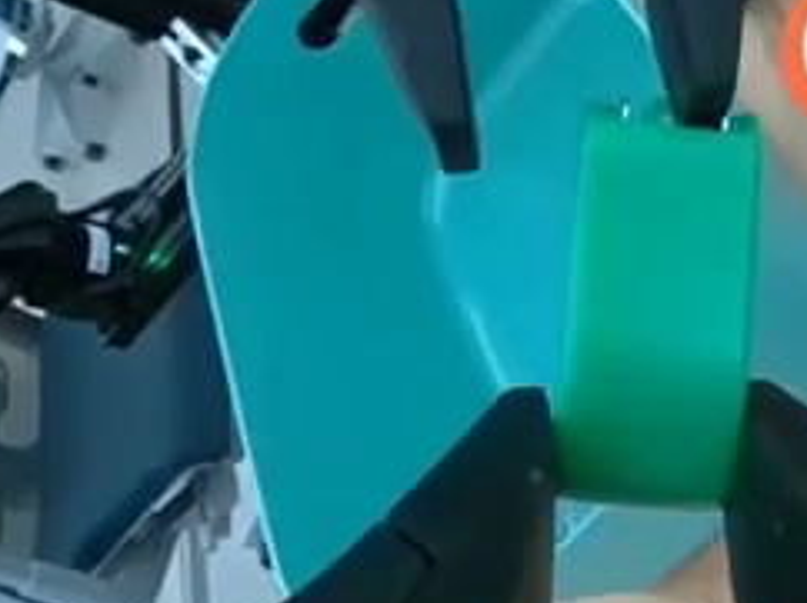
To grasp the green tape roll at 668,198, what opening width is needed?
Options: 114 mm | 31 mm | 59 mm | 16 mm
16 mm
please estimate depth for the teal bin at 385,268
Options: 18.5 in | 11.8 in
18.5 in
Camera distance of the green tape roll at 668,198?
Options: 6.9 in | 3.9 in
3.9 in
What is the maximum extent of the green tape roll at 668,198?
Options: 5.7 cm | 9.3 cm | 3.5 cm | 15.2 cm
3.5 cm
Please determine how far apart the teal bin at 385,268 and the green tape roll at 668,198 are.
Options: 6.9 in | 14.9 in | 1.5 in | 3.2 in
14.9 in
